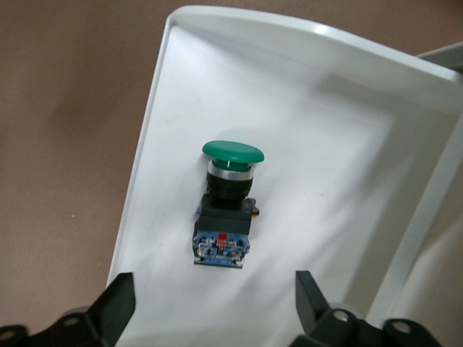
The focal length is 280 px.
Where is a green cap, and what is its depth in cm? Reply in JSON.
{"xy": [232, 155], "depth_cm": 18.0}
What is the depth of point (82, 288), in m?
0.314
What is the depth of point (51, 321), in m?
0.323
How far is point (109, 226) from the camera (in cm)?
29.7
